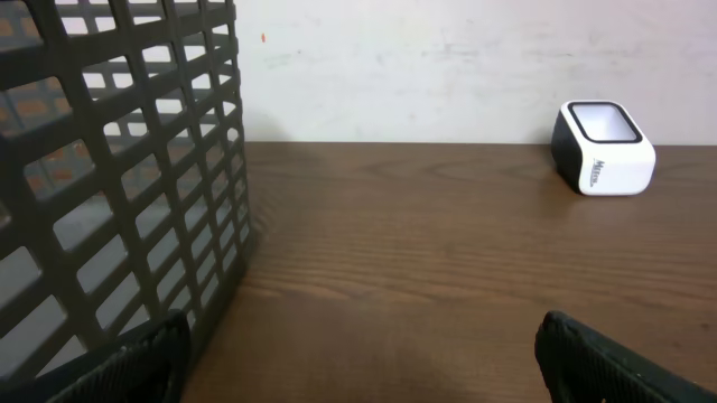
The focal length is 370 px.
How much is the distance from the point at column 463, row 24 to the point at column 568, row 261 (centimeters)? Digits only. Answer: 33
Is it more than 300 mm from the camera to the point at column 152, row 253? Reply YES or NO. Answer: NO.
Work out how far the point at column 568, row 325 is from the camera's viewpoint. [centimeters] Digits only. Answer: 8
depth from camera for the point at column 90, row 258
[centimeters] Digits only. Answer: 15
